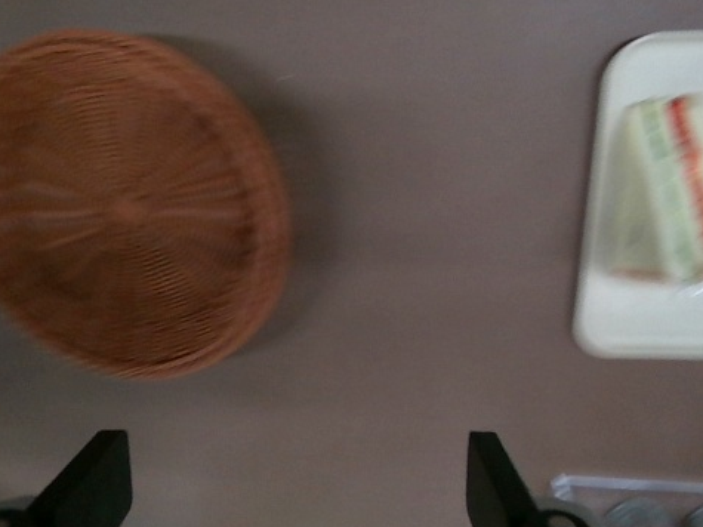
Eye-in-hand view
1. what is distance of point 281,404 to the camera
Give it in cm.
57.3 cm
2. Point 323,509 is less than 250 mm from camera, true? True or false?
false
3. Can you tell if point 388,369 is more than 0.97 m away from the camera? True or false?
false
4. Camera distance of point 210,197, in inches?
19.0 in
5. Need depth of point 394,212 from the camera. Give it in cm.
48.5 cm
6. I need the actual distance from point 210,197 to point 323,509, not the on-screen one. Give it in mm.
359 mm
